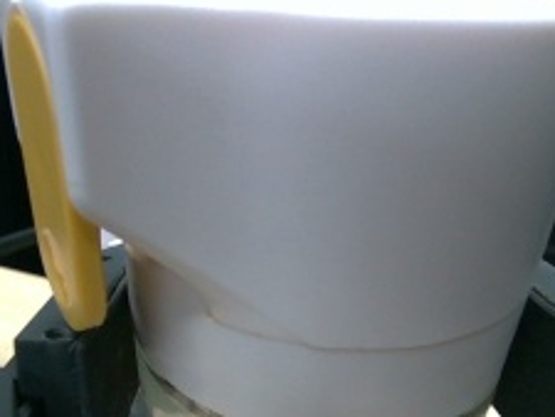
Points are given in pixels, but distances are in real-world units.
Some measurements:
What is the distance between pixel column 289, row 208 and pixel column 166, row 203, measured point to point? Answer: 1.3 centimetres
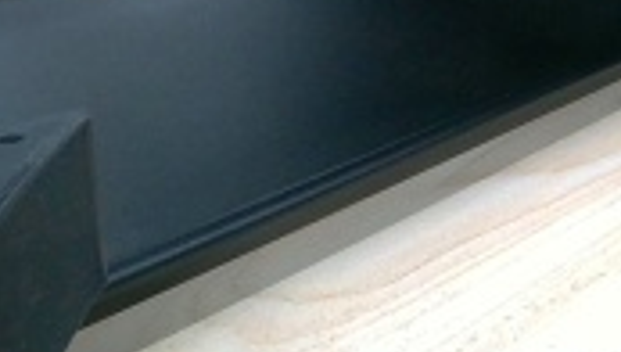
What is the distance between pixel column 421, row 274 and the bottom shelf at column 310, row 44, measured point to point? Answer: 10.4 centimetres
